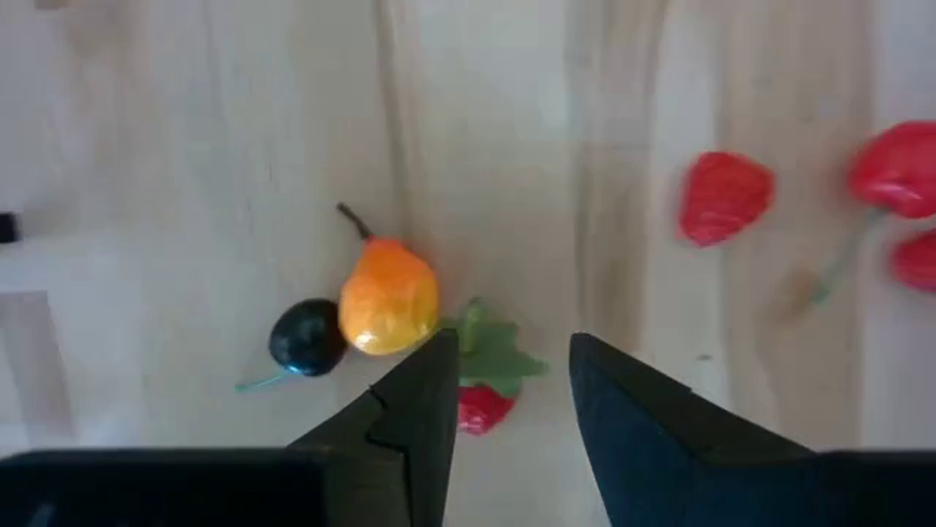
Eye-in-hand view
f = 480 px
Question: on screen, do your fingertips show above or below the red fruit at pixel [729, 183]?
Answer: Below

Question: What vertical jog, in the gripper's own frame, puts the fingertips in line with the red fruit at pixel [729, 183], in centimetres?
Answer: 3.2 centimetres up

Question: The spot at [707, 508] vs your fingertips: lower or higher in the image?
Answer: Lower

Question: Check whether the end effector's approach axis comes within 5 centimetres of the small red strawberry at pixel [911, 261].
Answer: No

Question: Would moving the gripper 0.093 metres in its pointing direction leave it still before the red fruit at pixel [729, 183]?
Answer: No

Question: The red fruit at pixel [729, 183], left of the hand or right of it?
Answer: Right

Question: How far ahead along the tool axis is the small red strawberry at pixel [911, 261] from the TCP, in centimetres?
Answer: 3.0 centimetres

